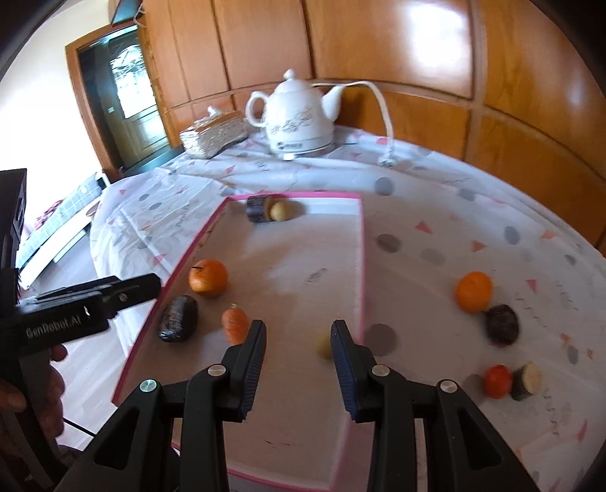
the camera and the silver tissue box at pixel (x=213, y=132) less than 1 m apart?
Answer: Yes
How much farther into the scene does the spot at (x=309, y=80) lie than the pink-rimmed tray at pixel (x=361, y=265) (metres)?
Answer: 0.262
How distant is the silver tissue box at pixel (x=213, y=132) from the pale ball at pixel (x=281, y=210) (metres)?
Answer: 0.442
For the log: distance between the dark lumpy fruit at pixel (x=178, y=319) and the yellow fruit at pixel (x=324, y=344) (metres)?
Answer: 0.127
